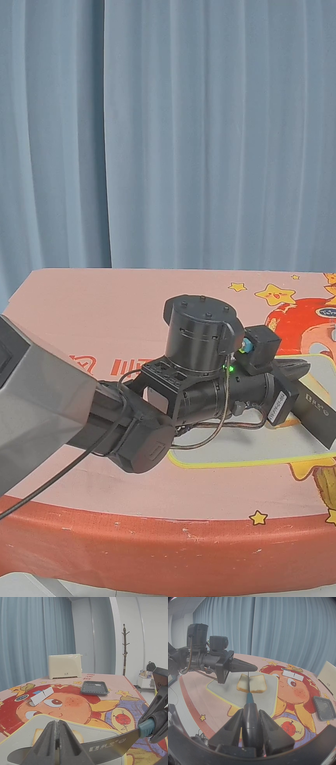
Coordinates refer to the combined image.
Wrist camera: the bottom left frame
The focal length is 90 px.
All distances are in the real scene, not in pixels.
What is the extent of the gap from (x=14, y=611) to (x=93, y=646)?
233.9cm

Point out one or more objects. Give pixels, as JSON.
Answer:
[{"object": "knife blade", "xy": [108, 747]}, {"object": "bread", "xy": [37, 736]}]

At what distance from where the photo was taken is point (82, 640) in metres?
2.672

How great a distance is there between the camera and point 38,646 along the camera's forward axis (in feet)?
3.481

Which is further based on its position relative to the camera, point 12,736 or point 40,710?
point 40,710

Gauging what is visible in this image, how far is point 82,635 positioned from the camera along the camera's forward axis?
2.620m

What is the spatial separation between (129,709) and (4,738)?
0.320 m

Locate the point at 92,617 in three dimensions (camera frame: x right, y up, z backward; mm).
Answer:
(380, 1905, -2359)

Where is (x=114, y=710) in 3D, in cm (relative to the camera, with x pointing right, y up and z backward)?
(8.9, -8.2, -25.0)

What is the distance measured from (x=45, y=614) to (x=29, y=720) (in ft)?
5.356

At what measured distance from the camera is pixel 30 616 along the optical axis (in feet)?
2.717

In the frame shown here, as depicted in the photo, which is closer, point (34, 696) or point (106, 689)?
point (34, 696)

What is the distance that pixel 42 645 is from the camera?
1151mm

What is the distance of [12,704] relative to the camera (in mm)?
217

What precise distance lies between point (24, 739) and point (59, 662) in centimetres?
49.7

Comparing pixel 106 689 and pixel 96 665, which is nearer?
pixel 106 689

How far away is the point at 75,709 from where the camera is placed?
0.235m

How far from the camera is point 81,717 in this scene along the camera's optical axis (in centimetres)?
20.5
